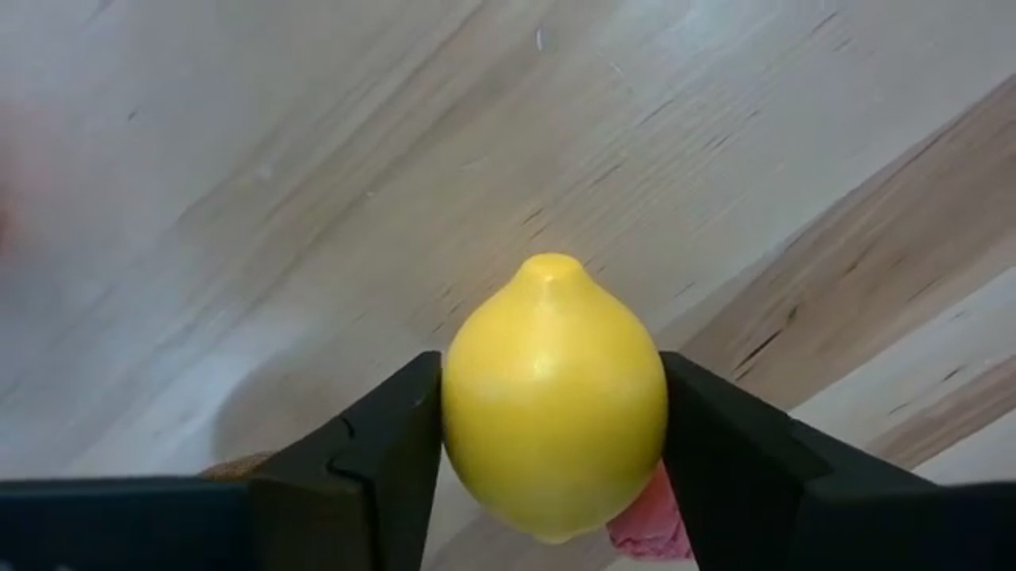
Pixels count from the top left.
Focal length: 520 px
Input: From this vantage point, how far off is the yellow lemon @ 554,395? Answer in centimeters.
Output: Its depth is about 8 centimeters.
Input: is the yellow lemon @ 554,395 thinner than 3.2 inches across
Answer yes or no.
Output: Yes.
